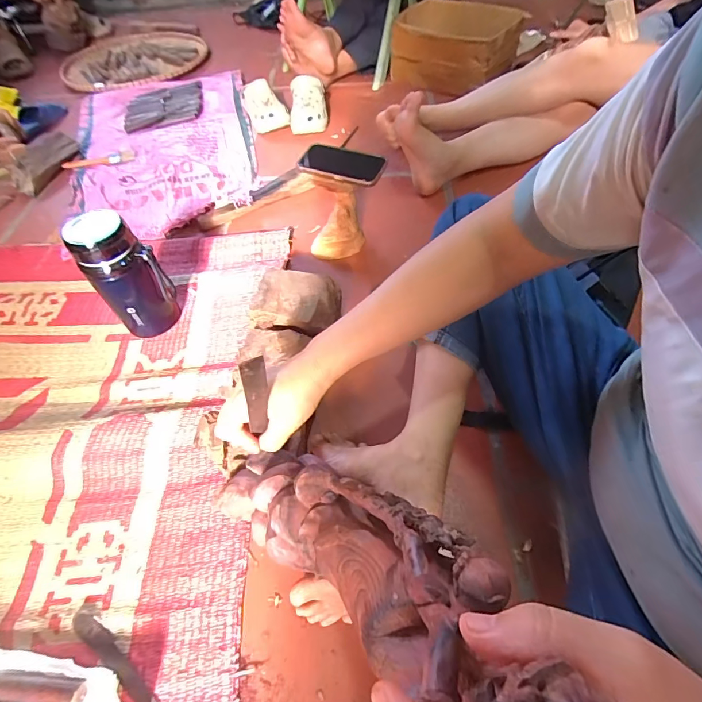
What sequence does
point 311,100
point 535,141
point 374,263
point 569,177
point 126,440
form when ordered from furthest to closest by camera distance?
point 311,100 → point 535,141 → point 374,263 → point 126,440 → point 569,177

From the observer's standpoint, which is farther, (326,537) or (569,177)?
(326,537)

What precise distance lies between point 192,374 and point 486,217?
1.692ft

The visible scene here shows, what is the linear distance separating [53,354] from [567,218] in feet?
2.611

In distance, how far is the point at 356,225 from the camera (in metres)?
0.772

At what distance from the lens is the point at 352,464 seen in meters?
0.508

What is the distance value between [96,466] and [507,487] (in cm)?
58.1

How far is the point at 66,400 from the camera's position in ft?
2.107

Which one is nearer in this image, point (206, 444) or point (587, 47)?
point (206, 444)

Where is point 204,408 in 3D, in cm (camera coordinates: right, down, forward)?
(-22.5, 8.9, 61.6)

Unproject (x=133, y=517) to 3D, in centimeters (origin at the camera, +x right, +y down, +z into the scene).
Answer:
(-29.4, 22.5, 54.1)

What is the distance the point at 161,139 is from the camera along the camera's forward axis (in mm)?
1075

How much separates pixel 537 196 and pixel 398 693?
0.976ft

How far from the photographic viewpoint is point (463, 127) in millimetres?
953

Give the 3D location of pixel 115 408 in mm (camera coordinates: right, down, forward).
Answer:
(-370, 91, 628)

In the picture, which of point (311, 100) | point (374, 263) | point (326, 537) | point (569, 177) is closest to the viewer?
point (569, 177)

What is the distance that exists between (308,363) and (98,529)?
0.406 metres

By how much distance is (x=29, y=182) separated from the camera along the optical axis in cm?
93.9

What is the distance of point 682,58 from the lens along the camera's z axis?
0.647 ft

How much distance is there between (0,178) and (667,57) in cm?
133.2

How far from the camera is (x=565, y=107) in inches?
35.55

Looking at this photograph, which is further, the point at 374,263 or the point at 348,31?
the point at 348,31

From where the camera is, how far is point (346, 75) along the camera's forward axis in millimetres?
1217
